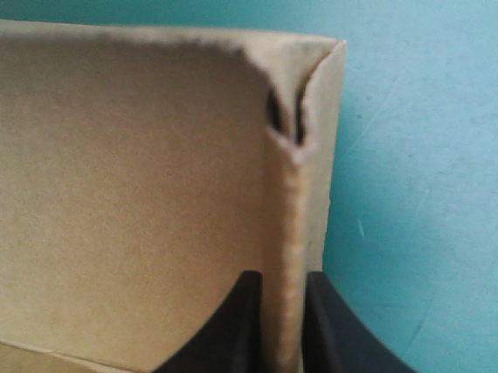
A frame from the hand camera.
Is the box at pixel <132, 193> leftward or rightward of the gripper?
left
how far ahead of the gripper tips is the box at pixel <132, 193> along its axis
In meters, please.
roughly 0.074 meters
